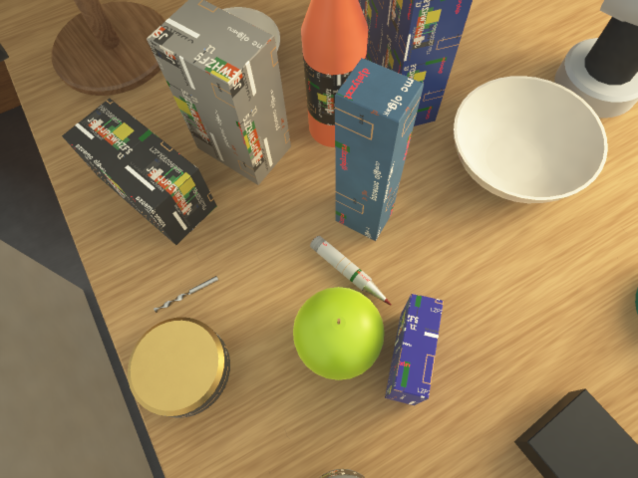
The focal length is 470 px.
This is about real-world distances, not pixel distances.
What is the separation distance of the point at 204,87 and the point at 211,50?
0.102 feet

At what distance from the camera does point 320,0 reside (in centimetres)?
37.9

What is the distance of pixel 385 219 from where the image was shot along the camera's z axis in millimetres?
473

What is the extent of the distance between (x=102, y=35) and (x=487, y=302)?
21.07 inches

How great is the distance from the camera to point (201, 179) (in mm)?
454

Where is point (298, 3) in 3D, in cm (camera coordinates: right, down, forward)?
(-2.7, -31.4, 62.7)

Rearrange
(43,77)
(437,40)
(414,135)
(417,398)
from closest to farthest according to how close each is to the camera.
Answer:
(417,398)
(437,40)
(414,135)
(43,77)

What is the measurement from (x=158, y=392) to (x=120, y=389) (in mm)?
1030

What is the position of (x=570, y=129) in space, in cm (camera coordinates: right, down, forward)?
(27.0, -11.7, 50.5)

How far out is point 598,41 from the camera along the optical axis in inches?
19.66

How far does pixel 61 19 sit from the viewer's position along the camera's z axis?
63.0 cm

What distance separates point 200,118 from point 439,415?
35.7cm

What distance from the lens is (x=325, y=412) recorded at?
0.42 metres

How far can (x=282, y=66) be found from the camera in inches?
23.03

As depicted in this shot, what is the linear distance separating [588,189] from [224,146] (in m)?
0.39

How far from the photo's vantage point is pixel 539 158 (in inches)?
20.29

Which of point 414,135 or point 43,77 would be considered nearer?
point 414,135

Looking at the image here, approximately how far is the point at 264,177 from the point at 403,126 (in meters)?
0.23

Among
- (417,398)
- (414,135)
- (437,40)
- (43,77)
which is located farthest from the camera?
(43,77)

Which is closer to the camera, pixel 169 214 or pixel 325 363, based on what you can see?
pixel 325 363

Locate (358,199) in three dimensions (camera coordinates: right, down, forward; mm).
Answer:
(36, -36, 428)

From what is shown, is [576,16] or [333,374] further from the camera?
[576,16]

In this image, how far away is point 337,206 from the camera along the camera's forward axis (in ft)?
1.52
